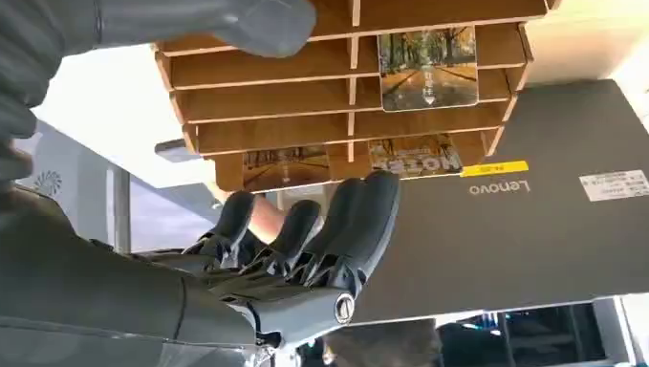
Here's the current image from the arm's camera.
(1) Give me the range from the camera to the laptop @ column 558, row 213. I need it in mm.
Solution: Roughly 403 mm from the viewpoint.
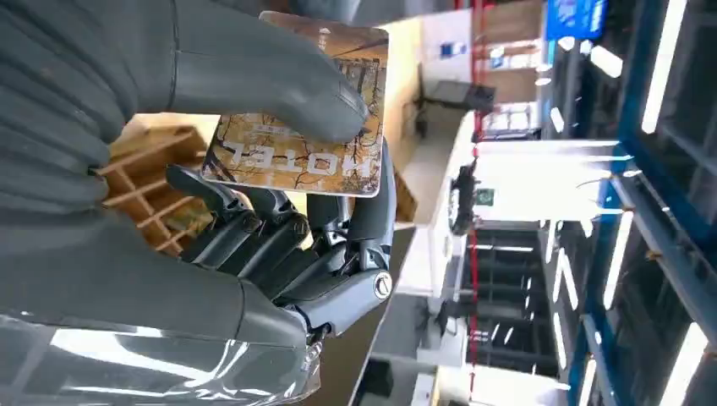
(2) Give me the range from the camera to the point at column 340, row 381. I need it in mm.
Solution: Roughly 381 mm from the viewpoint.
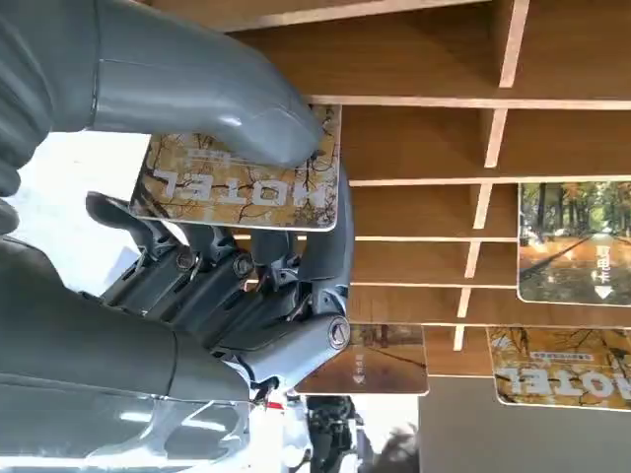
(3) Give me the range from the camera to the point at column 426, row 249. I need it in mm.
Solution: Roughly 174 mm from the viewpoint.
